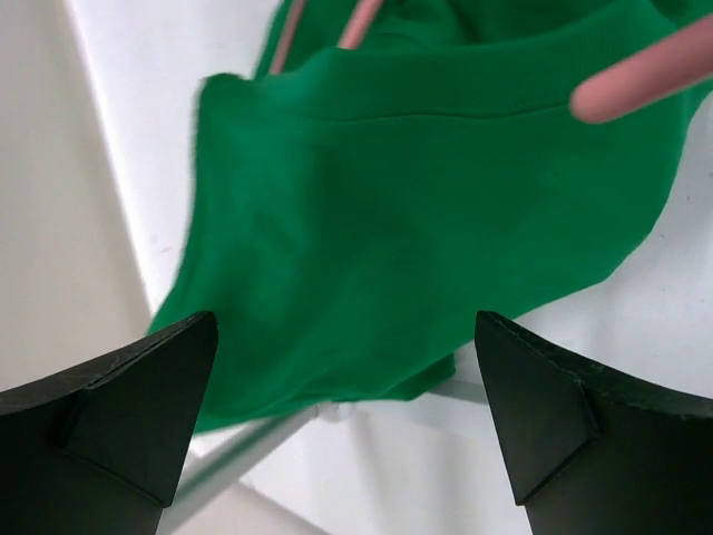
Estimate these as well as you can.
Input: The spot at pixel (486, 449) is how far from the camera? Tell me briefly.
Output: From the viewpoint of this photo, the spot at pixel (486, 449) is 299 millimeters away.
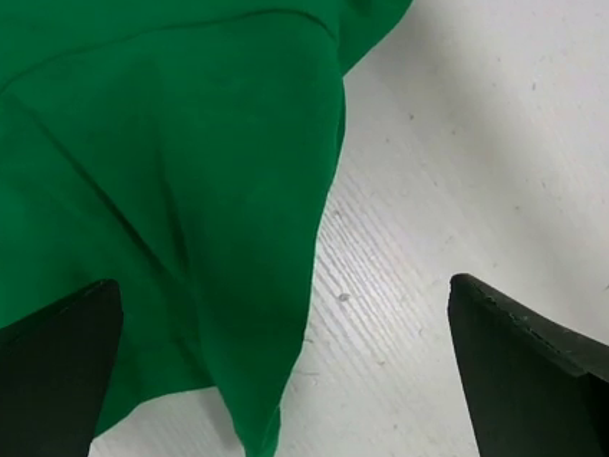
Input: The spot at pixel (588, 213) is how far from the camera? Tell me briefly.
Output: From the viewpoint of this photo, the spot at pixel (588, 213) is 266 millimeters away.
